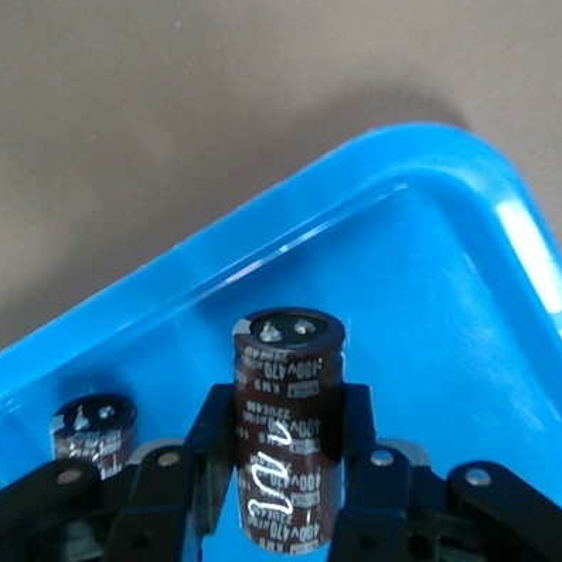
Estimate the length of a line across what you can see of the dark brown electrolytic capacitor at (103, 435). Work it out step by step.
True size ≈ 2.9 cm
Endpoints: (51, 433), (135, 437)
Size in the image = √((135 − 51)² + (437 − 433)²) = 84 px
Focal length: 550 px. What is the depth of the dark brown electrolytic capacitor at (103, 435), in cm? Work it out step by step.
Distance = focal length × true size ÷ size in the image = 550 × 2.9 ÷ 84 = 19.0 cm
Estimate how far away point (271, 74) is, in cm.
18.4
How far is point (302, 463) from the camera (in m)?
0.138
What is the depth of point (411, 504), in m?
0.105
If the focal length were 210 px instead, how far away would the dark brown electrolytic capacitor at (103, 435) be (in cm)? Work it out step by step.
Distance = focal length × true size ÷ size in the image = 210 × 2.9 ÷ 84 = 7.2 cm
